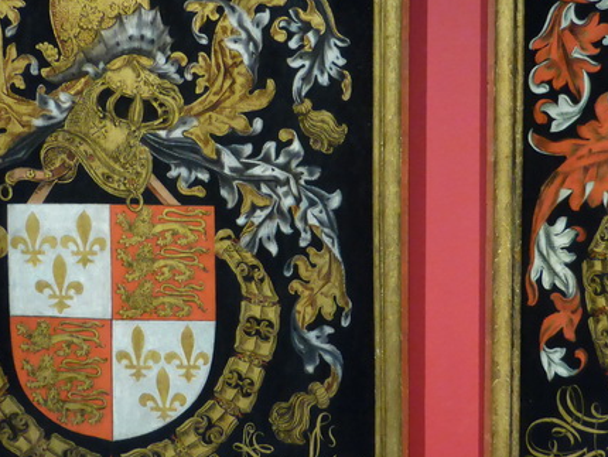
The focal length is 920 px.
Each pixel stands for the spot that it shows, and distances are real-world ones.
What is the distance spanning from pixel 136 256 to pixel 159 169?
13cm

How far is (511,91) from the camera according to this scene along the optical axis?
4.28ft

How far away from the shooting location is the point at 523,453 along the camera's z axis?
1.37 meters

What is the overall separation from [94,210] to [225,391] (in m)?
0.33

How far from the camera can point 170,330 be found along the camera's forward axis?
4.67 feet

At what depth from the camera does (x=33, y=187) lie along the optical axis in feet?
4.70

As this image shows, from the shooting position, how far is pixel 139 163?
140 centimetres

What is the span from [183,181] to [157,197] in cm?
4

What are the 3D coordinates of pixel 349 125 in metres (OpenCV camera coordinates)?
(0.07, -0.15, 1.35)

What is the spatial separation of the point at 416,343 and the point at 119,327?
442 mm

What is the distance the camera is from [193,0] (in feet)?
4.48

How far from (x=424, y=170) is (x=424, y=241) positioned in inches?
4.2

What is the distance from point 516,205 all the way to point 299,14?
0.42 m

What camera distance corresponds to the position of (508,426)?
136 cm

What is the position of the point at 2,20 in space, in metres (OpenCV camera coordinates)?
(-0.43, -0.30, 1.41)

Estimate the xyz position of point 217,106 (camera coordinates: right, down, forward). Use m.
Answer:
(-0.12, -0.18, 1.38)

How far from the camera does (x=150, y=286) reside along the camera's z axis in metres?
1.42

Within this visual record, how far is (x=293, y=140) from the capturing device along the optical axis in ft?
4.48
